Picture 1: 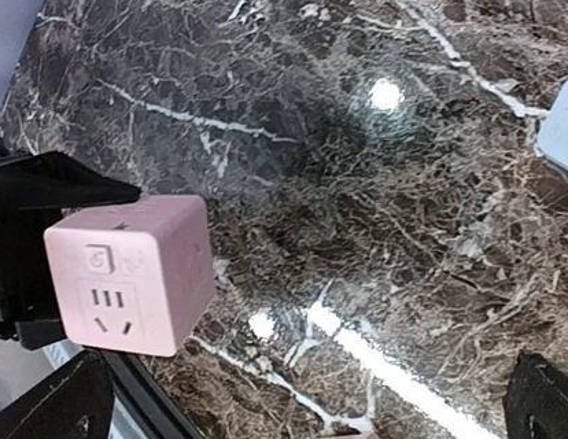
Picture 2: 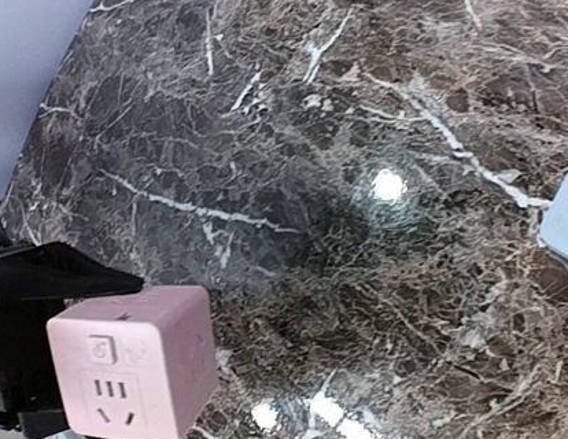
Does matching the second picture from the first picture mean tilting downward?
no

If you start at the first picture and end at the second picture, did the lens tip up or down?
up

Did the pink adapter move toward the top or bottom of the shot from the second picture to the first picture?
top

